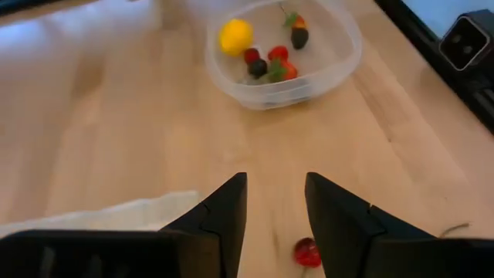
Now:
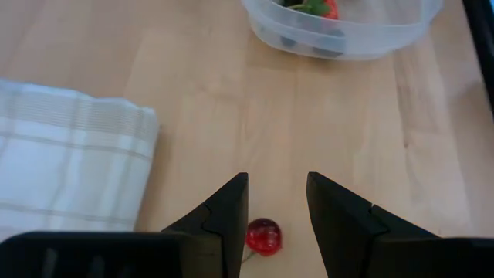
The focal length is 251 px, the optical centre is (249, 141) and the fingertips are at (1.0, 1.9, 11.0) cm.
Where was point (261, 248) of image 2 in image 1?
[310, 261]
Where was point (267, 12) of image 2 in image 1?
[247, 93]
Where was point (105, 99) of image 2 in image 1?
[161, 196]
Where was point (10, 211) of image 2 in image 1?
out of view
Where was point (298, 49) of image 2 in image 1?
[280, 104]
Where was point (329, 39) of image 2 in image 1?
[299, 89]
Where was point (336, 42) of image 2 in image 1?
[305, 89]
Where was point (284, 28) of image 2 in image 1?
[264, 97]
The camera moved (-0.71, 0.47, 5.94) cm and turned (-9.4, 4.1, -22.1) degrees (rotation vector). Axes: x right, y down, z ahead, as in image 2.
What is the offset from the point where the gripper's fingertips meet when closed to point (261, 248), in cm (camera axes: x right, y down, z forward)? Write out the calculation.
Same point in image 1: (310, 261)
Lens distortion: small
Corrected for the turn = (310, 261) rotated by (9.4, -4.1, 22.1) degrees = (250, 223)
Disparity in y = 223 - 248 = -25 px
Pixels from centre = 223 - 141 = 82 px
Depth = (focal length * move down - pixels from centre * move ahead) / disparity = (251 * 0.47 - 82 * 5.94) / (-25) = (117.97 - 487.08) / (-25) = -369.11 / (-25) = 14.8 cm
Right of the camera = (x - centre x) * depth / focal length = (261 - 249) * 14.8 / 251 = 0.7 cm
Down from the camera = (y - centre y) * depth / focal length = (248 - 141) * 14.8 / 251 = 6.3 cm
Offset = (right, down, depth) - fingertips = (0.7, 6.3, 14.8) - (1.0, 1.9, 11.0) = (-0.3, 4.4, 3.8) cm
Would the fingertips close on that exact spot? no
